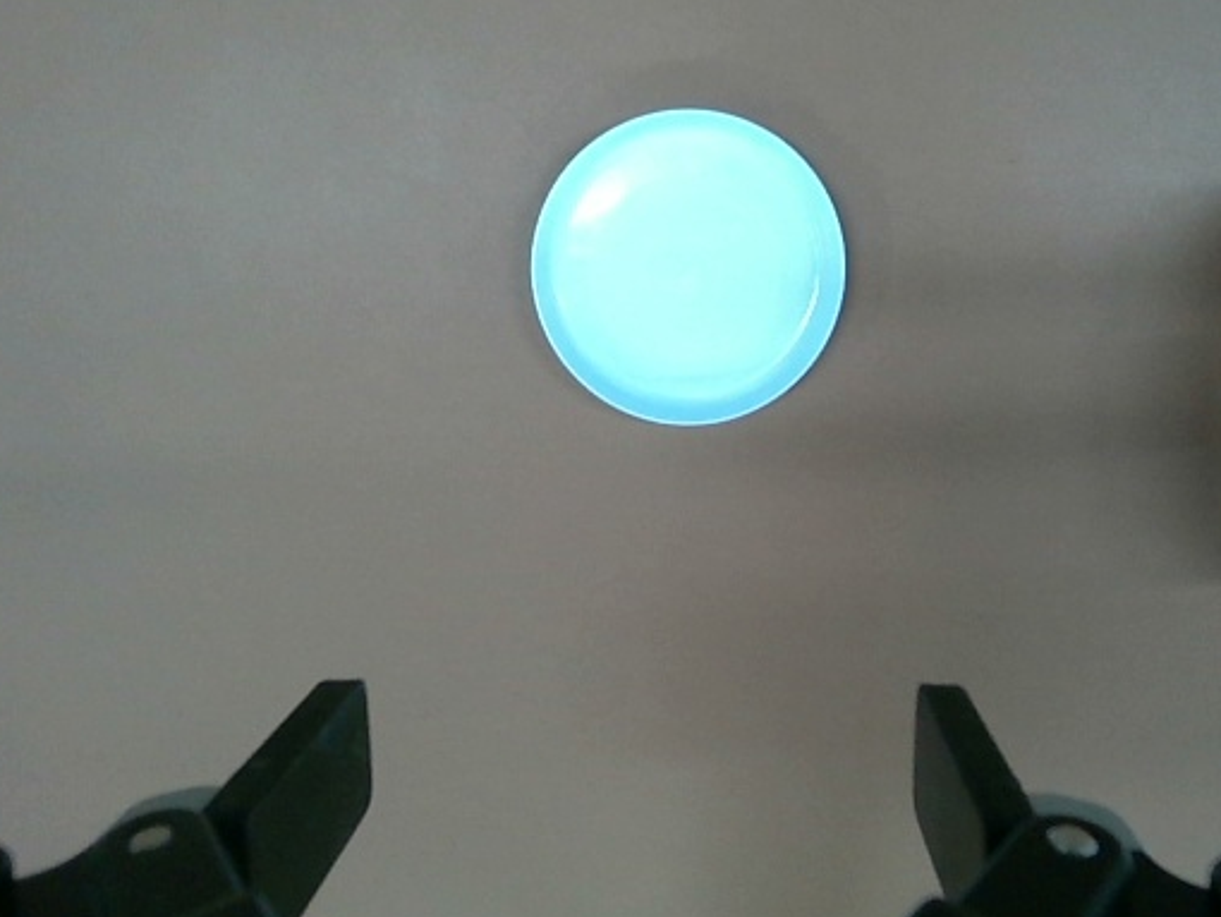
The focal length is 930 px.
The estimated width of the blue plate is 186 millimetres.
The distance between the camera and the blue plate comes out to 560 millimetres.
